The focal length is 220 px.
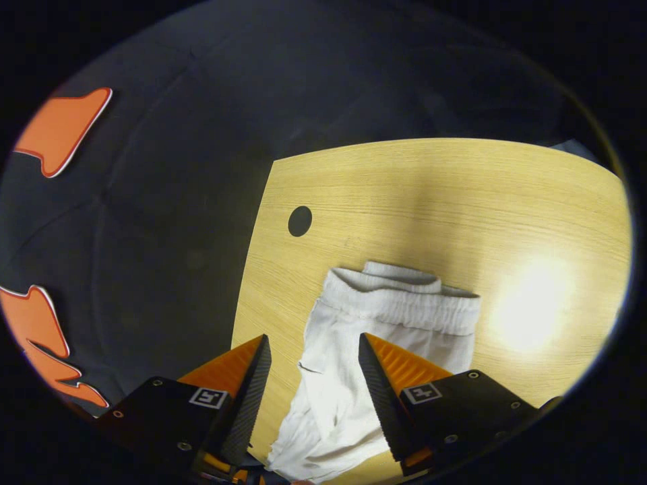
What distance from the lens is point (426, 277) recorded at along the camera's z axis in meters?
0.213

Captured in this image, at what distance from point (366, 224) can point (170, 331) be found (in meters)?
0.393

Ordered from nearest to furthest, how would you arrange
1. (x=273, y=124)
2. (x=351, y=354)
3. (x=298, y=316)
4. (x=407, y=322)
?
(x=407, y=322), (x=351, y=354), (x=298, y=316), (x=273, y=124)

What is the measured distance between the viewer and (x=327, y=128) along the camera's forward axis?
0.463 meters

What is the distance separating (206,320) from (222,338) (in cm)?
7.5

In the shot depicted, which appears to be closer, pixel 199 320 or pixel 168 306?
pixel 168 306

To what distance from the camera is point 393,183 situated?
10.52 inches

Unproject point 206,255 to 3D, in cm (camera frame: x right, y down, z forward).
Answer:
(-21.3, 2.6, 35.2)

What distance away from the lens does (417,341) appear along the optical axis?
0.184 meters

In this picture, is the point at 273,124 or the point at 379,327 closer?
the point at 379,327

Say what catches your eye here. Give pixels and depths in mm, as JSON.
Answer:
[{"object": "light wooden table", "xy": [414, 195], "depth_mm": 245}, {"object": "elastic waist", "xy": [403, 296], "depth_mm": 213}]

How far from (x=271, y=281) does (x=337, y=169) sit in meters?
0.253

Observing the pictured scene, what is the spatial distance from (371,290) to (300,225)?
7.22 inches

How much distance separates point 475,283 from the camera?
0.590 ft

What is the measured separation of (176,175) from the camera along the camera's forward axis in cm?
26.9

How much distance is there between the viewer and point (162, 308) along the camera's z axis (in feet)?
0.901

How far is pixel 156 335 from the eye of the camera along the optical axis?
0.851ft

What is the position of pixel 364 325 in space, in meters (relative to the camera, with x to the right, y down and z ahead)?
(0.051, 0.115, 0.243)
